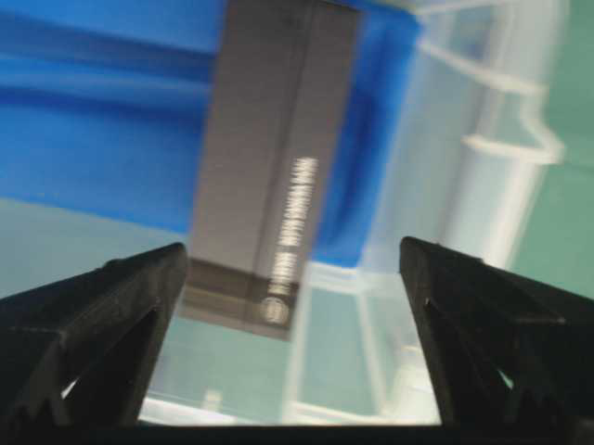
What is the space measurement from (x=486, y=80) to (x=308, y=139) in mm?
71

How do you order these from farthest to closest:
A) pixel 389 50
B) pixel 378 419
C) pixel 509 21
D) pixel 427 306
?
pixel 389 50, pixel 378 419, pixel 509 21, pixel 427 306

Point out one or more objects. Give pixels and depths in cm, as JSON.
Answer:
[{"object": "box", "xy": [269, 139], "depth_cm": 23.8}]

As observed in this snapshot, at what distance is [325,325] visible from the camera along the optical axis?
1.023 ft

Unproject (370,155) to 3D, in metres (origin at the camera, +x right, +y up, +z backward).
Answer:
(0.042, 0.041, -0.329)

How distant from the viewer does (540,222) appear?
36.8 centimetres

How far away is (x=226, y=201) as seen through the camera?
24.7 centimetres

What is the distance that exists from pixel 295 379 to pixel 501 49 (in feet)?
0.514

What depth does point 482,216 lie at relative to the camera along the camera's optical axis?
0.197 metres

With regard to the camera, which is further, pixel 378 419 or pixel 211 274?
pixel 211 274

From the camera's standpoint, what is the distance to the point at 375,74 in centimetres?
31.5

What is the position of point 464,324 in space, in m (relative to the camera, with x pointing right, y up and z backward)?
(0.033, -0.018, -0.115)

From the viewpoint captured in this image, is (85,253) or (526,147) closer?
(526,147)

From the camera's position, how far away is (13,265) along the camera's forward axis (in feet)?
1.247

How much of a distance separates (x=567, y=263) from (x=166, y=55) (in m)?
0.270

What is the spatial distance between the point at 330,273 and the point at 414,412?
146 mm

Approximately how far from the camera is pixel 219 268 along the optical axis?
256 millimetres

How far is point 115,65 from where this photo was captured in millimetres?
320
